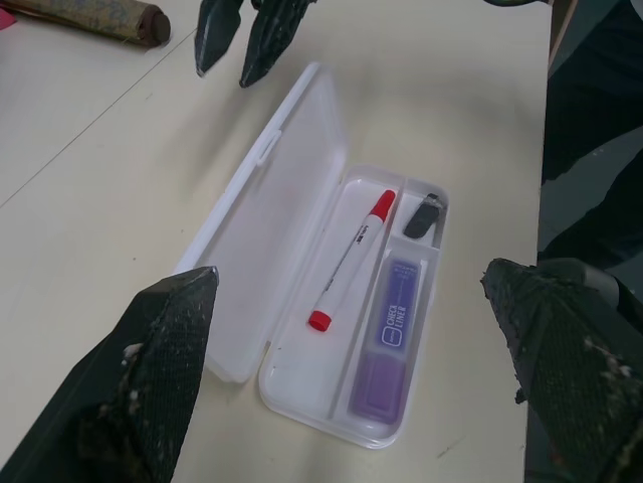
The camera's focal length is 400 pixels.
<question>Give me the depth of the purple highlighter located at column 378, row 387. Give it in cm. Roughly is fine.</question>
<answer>22</answer>
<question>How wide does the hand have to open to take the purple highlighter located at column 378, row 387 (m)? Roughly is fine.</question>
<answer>0.03</answer>
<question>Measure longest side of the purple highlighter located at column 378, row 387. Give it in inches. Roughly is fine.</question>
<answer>4</answer>
